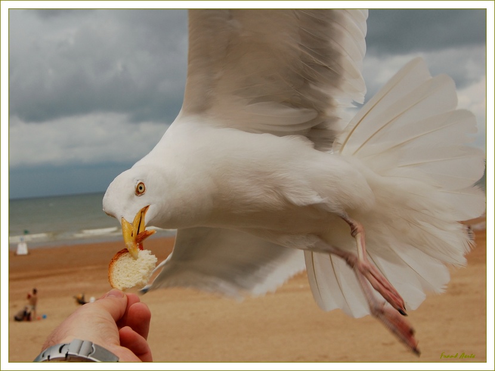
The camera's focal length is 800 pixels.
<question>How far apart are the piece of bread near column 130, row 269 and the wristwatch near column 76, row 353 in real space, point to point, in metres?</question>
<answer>0.11 m</answer>
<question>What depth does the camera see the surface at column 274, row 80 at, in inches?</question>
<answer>33 in</answer>
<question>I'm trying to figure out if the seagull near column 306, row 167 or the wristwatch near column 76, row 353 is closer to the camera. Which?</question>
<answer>the wristwatch</answer>
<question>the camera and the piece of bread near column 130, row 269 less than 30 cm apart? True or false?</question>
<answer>false</answer>
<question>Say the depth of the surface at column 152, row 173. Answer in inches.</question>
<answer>30 in</answer>
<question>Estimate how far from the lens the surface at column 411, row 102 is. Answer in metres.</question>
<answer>0.87 m</answer>
